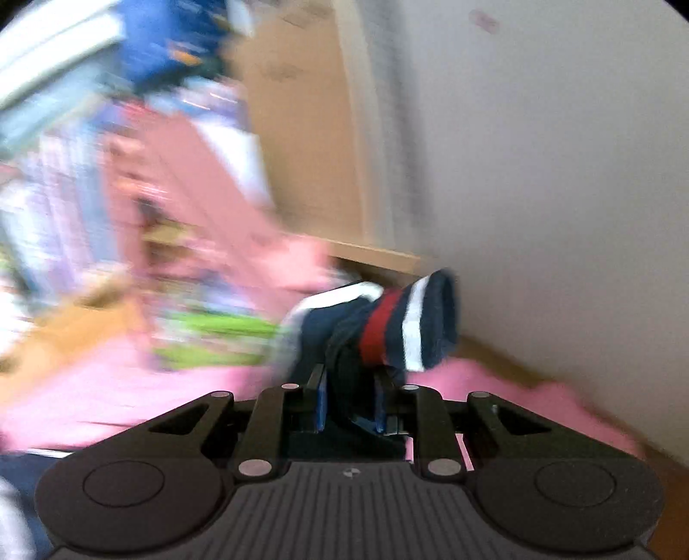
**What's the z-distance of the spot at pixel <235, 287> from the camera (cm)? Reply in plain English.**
The range from the camera to the spot at pixel <235, 287> is 23.6 cm.

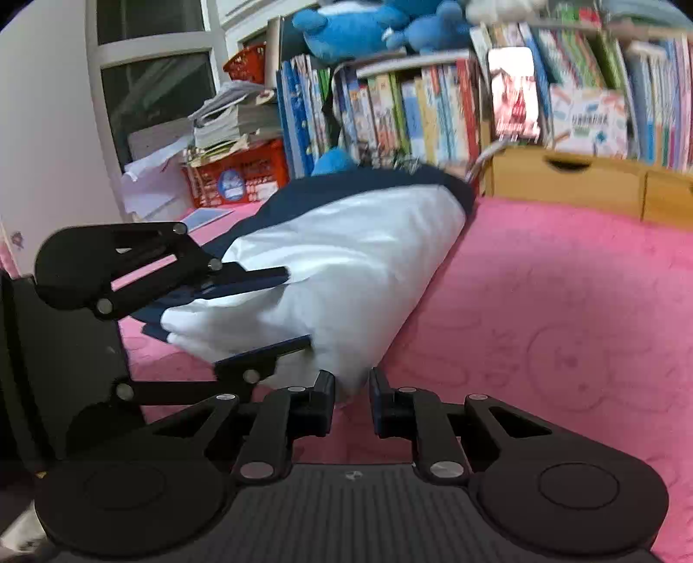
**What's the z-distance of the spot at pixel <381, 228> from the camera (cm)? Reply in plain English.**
The range from the camera to the spot at pixel <381, 228> is 25.6 cm.

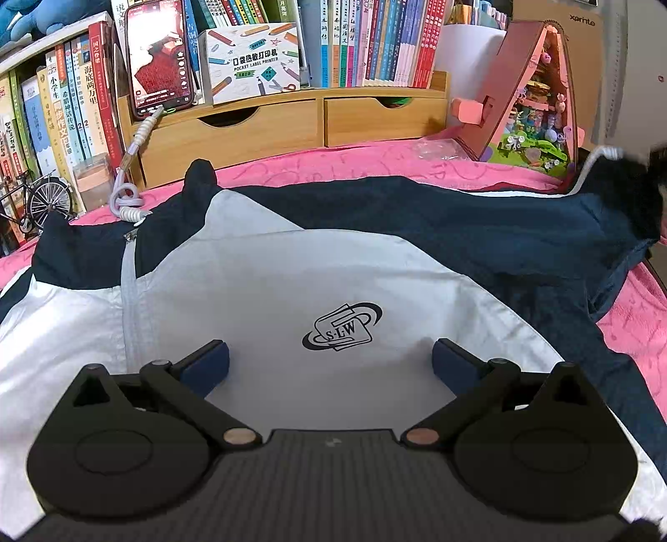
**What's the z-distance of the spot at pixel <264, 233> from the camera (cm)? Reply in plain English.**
The range from the camera to the spot at pixel <264, 233> is 20.5 cm.

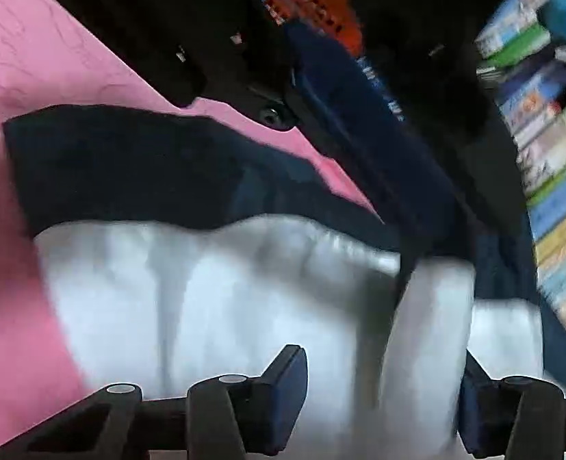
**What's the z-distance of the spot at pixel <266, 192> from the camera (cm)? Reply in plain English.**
The range from the camera to the spot at pixel <266, 192> is 25.1 cm.

